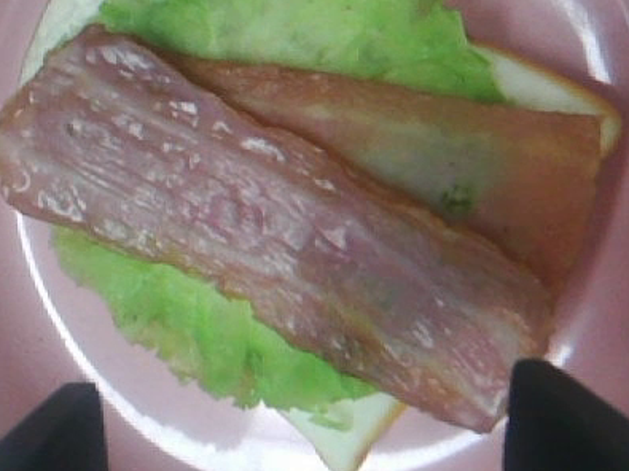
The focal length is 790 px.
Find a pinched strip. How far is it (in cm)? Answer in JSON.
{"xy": [107, 147], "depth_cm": 19.0}
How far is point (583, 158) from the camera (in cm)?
15.6
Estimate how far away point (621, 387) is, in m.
0.179
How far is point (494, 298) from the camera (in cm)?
16.5
